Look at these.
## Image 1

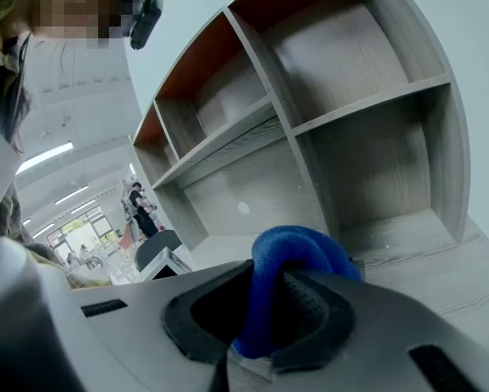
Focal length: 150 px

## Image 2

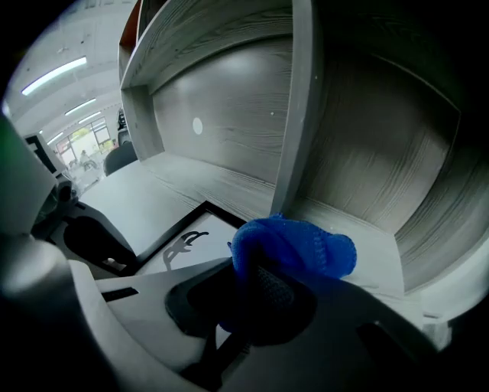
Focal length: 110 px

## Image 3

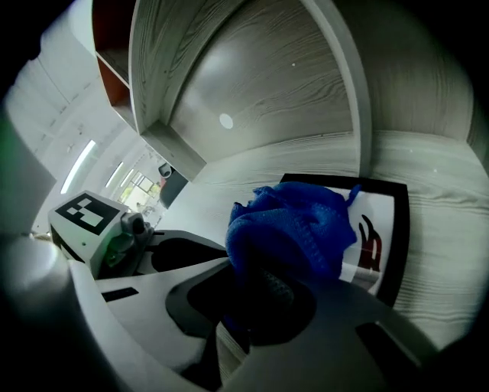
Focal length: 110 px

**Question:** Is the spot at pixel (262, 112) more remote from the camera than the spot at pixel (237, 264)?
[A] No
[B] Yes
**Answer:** B

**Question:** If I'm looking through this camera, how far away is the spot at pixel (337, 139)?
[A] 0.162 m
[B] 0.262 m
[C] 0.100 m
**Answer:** A

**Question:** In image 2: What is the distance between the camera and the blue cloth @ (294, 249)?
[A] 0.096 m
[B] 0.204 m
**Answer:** A

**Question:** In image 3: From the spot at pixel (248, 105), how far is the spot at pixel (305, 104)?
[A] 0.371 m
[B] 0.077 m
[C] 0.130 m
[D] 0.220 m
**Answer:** C

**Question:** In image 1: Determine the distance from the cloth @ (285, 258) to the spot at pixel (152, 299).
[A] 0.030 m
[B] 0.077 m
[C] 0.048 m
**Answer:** B

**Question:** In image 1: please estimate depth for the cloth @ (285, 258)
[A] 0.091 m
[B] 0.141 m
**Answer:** A

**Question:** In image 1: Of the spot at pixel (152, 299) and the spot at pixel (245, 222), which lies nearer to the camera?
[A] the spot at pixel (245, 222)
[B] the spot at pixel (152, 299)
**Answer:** B

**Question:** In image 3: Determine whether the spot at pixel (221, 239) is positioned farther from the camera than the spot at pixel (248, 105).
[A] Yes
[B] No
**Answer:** B

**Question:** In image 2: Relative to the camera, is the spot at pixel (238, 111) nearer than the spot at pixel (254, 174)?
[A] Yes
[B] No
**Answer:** A

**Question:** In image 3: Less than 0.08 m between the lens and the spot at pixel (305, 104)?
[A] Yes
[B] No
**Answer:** B

